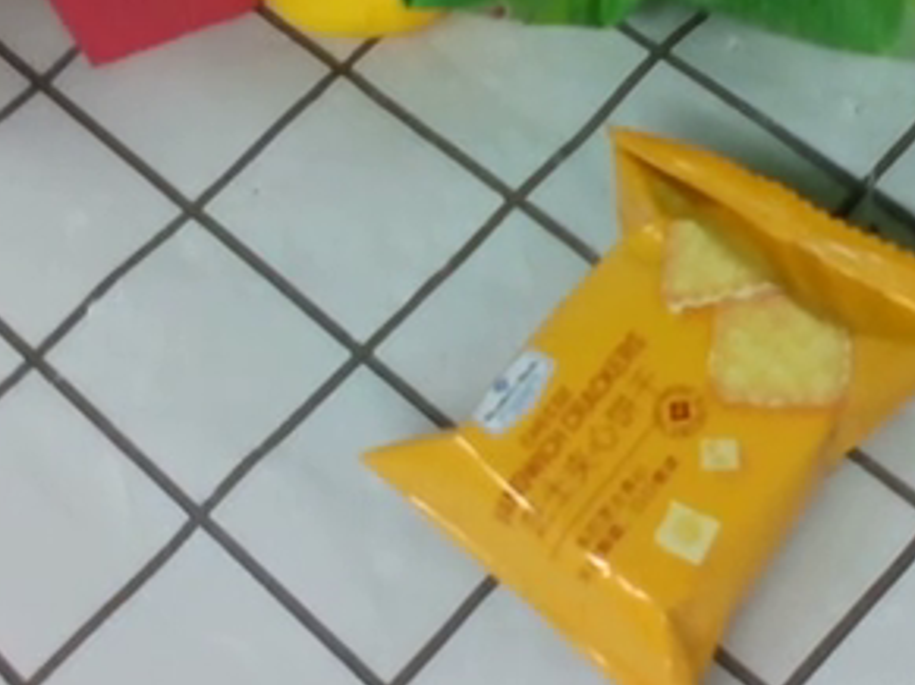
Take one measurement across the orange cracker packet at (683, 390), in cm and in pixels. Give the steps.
Physical span: about 7.7 cm
Edge pixels: (532, 603), (813, 209)
Span in pixels = sqrt((813 - 532)^2 + (603 - 209)^2) = 484 px
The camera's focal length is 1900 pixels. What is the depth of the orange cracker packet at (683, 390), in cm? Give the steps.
Distance from the camera = focal length * physical span / span in pixels = 1900 * 7.7 / 484 = 30.2 cm
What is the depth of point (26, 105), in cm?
36.9
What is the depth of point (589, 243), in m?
0.332
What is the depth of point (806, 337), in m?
0.288
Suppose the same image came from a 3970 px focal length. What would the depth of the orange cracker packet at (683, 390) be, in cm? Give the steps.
Distance from the camera = focal length * physical span / span in pixels = 3970 * 7.7 / 484 = 63.2 cm
